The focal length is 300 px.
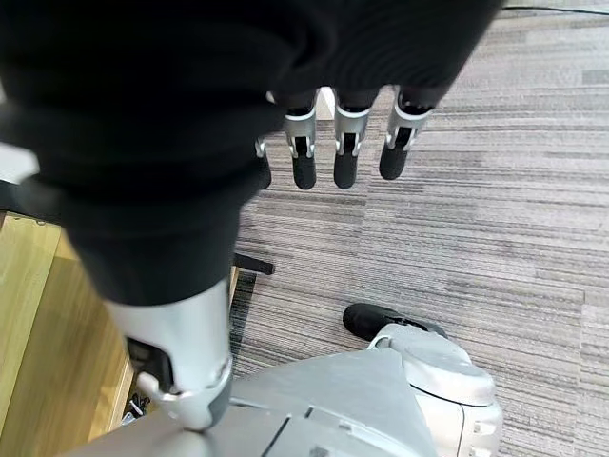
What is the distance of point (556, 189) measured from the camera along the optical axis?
523 mm

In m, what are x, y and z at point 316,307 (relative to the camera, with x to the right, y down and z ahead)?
(0.052, 0.131, 0.611)

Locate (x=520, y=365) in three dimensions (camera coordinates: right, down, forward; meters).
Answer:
(0.373, 0.198, 0.485)

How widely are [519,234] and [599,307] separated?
0.158m

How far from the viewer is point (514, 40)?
23.59 inches

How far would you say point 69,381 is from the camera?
16.60 inches

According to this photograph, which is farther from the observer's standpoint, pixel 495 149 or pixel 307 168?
pixel 495 149

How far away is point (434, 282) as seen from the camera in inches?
21.67

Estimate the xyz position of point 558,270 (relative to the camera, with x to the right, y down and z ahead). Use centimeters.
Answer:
(44.5, 4.6, 49.7)

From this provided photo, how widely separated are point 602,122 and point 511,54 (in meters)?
0.212

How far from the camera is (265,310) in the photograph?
64.7 centimetres

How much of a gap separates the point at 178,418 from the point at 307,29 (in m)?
0.089

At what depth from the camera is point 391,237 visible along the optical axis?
59.2 cm

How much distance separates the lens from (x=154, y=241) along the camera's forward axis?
0.156 ft

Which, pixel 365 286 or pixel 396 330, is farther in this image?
pixel 365 286

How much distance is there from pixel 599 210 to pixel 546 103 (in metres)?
0.221

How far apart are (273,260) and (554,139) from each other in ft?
1.900

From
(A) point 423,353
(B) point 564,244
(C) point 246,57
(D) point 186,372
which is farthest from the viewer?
(B) point 564,244

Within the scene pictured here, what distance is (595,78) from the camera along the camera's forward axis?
1.764 ft

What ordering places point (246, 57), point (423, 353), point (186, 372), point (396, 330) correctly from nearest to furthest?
point (246, 57)
point (186, 372)
point (423, 353)
point (396, 330)

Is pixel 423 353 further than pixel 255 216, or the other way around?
pixel 255 216

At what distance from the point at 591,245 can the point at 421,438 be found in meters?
0.599

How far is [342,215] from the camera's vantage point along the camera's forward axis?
0.635m
